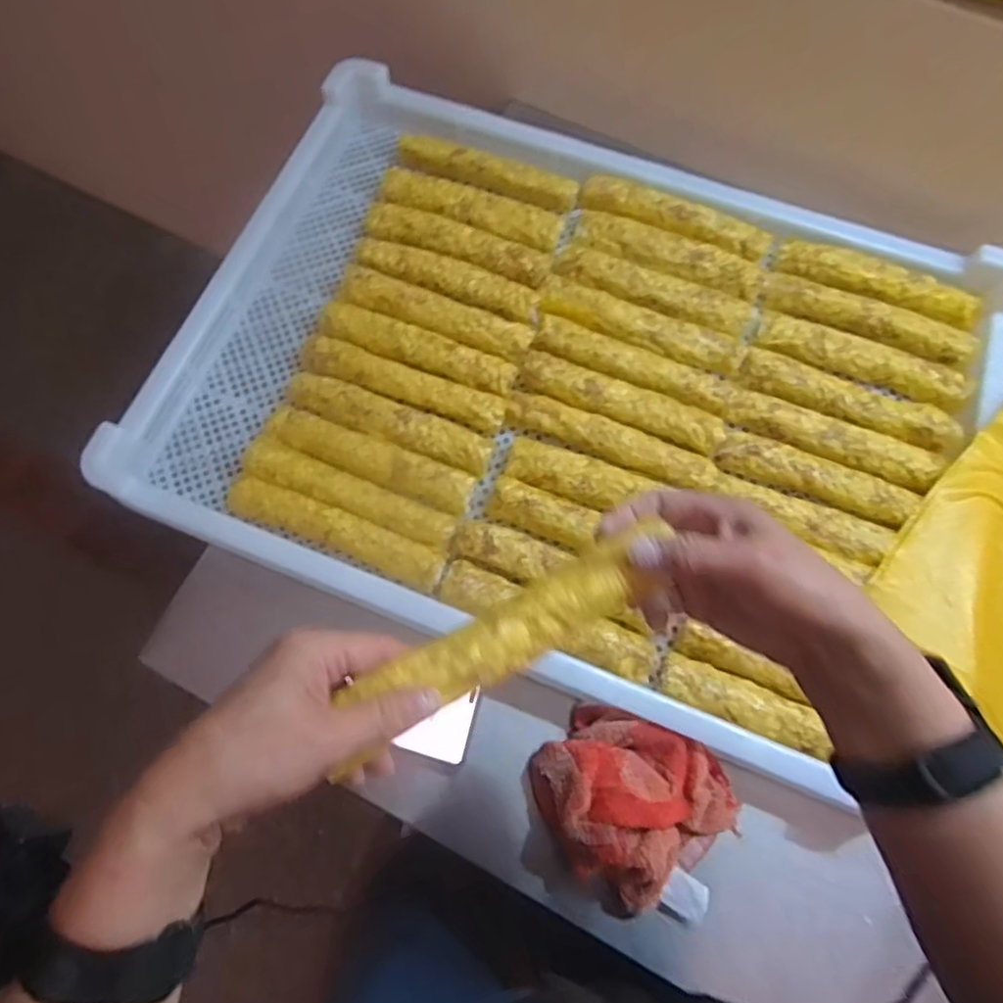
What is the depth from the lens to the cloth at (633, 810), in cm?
54.0
